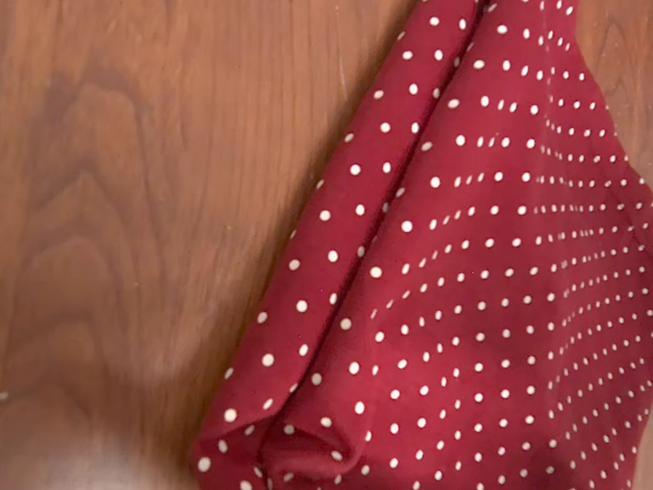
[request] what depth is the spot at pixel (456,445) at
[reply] about 0.190 m
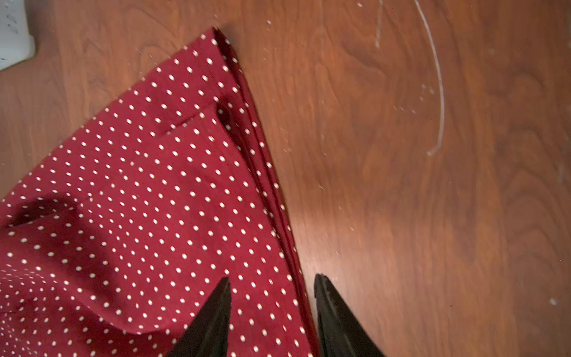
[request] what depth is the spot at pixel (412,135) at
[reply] about 0.141 m
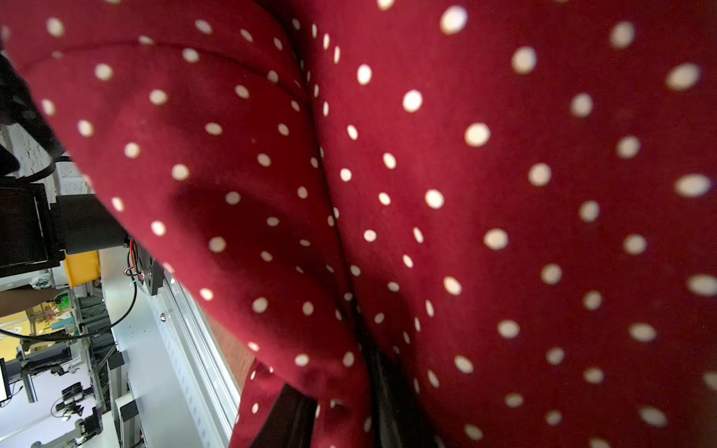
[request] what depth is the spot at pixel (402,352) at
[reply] about 0.080 m
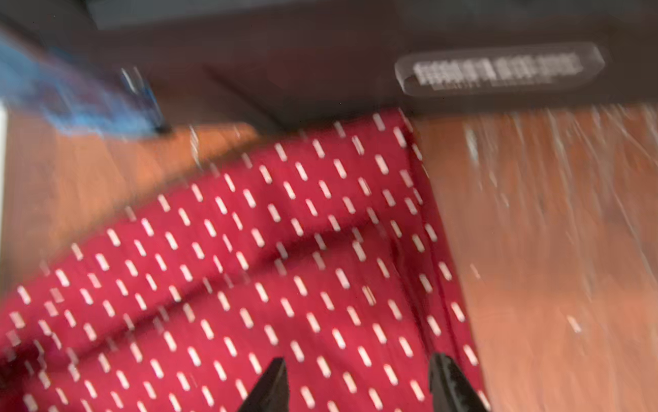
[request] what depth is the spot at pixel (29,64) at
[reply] about 0.092 m
